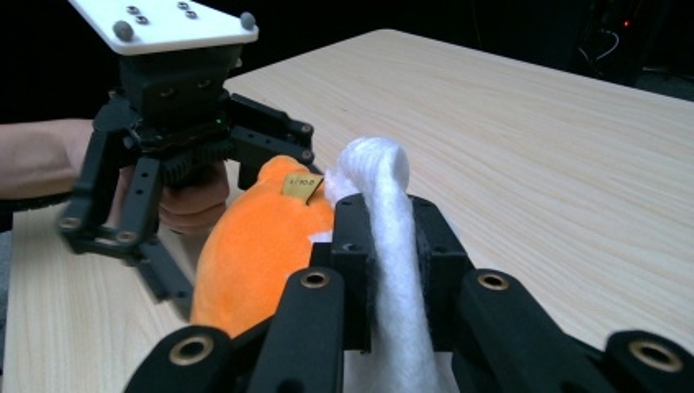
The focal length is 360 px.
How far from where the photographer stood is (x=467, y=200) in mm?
286

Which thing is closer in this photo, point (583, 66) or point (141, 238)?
point (141, 238)

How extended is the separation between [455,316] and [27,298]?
0.316 metres

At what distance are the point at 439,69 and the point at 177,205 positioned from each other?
409 millimetres

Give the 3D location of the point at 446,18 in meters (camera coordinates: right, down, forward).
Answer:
(0.397, -0.709, 1.415)

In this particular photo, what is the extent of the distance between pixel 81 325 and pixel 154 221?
130mm

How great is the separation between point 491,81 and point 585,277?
1.007 ft

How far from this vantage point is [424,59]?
0.534 metres

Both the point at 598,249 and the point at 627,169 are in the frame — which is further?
the point at 627,169

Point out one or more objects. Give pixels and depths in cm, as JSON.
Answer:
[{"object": "toy", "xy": [262, 246], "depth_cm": 10.9}]

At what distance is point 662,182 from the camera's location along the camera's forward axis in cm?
27.8

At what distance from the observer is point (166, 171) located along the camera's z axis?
7.30 inches

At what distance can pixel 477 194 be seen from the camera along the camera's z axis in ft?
0.952

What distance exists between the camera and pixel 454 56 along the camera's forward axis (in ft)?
1.746

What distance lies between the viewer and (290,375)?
0.157ft

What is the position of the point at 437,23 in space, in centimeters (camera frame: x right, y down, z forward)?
(35.8, -67.7, 139.0)

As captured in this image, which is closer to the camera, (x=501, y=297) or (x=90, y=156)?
(x=501, y=297)

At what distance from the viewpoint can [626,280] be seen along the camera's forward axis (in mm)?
215
